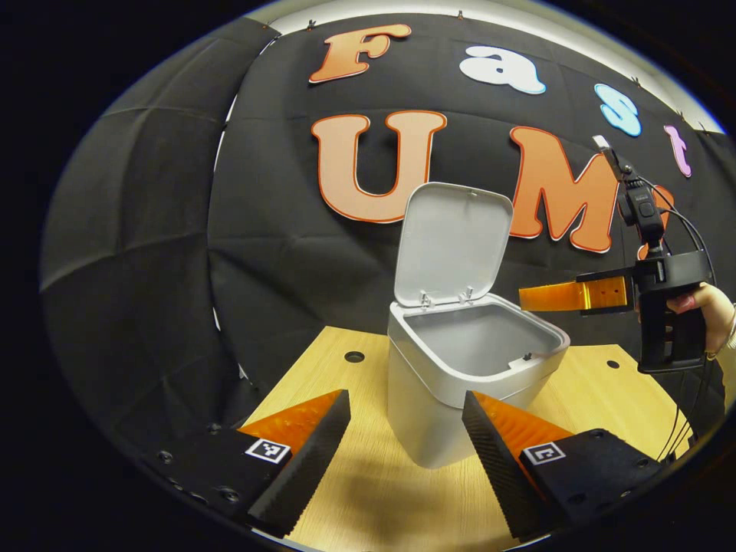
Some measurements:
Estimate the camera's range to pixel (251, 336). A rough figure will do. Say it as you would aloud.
seventy-seven centimetres
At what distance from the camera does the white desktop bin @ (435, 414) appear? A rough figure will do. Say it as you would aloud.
twenty-four centimetres
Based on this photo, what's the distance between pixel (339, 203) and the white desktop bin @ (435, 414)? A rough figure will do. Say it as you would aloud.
fifty-five centimetres
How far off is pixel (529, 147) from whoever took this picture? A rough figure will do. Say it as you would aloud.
forty-two centimetres
